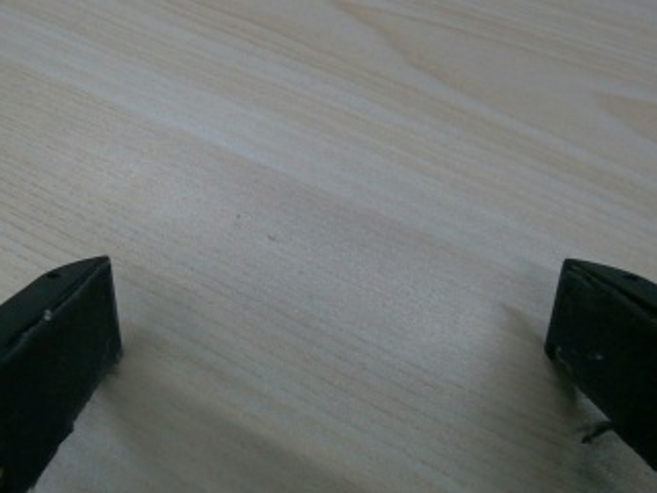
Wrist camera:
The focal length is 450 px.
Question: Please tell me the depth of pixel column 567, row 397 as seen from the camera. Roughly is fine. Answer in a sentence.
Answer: Looking through the camera, pixel column 567, row 397 is about 10 centimetres away.

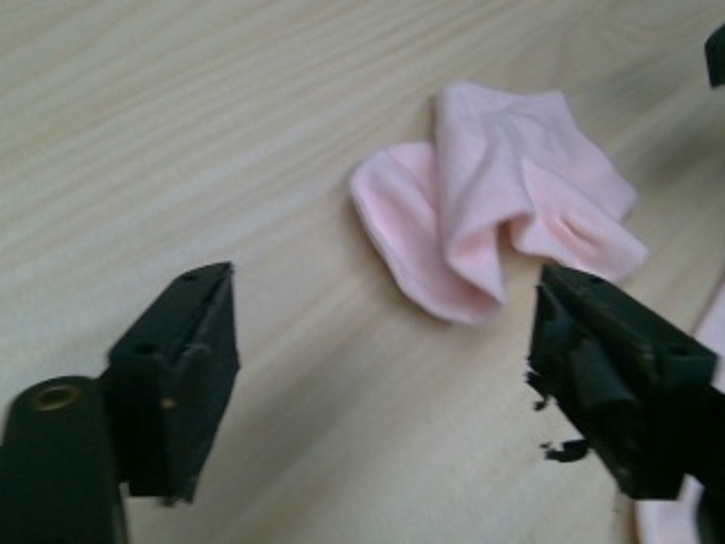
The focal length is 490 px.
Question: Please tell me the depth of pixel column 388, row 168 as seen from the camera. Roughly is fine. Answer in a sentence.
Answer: Looking through the camera, pixel column 388, row 168 is about 17 centimetres away.

